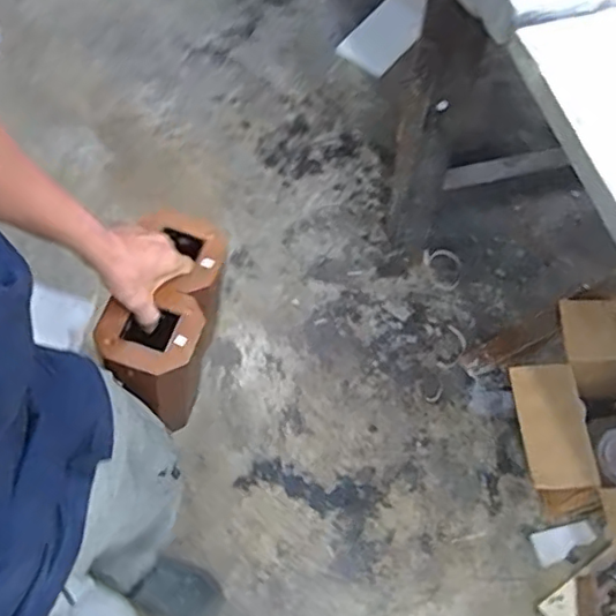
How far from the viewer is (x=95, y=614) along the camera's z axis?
2.108ft

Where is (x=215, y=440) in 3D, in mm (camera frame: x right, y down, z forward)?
(-190, 274, 1336)

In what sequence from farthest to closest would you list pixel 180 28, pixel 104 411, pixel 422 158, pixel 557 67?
pixel 180 28 > pixel 422 158 > pixel 557 67 > pixel 104 411

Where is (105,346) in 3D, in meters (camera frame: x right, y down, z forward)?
(-0.197, 0.039, 0.645)

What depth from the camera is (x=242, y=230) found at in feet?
5.184

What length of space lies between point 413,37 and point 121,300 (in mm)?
1668

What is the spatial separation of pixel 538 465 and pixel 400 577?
1.130 feet

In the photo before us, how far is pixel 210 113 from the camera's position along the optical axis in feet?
5.807

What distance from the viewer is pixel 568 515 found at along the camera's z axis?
4.332 feet

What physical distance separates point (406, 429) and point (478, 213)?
642mm

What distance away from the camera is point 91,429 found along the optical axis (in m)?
0.492

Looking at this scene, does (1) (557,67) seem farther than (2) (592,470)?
No

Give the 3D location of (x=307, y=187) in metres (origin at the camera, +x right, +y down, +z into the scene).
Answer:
(0.000, -0.295, 1.689)

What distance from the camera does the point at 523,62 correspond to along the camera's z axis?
84.7cm

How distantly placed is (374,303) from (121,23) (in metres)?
1.164

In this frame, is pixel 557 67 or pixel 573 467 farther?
pixel 573 467

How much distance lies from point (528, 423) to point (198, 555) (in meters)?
0.667

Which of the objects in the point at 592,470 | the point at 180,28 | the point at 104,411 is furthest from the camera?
the point at 180,28

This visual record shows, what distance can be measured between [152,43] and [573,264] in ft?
4.248

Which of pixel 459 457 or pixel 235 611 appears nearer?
pixel 235 611

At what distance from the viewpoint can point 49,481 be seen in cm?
44.4

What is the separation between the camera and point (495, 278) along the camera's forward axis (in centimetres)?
160.4

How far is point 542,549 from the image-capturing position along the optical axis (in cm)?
127.9
